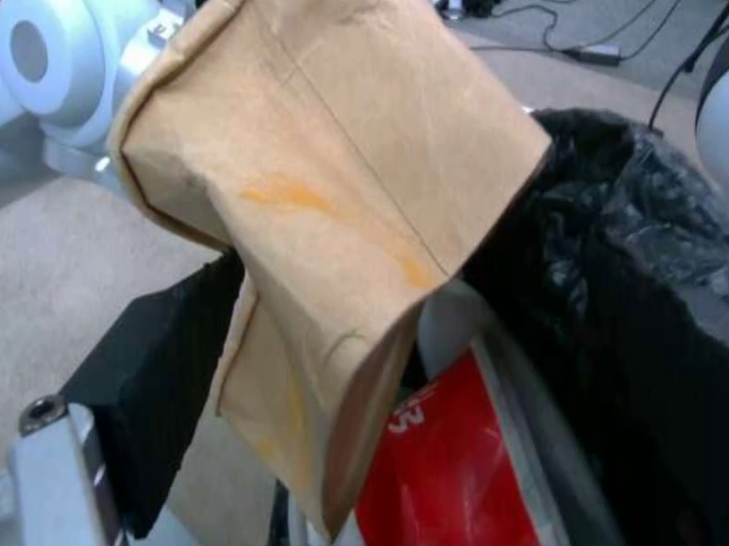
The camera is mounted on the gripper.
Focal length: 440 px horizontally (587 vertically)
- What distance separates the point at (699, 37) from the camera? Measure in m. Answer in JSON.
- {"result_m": 1.48}
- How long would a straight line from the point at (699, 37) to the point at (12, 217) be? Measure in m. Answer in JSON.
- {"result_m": 2.21}
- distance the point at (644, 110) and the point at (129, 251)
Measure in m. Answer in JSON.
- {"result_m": 1.44}
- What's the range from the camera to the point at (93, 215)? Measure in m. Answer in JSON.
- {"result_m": 1.18}
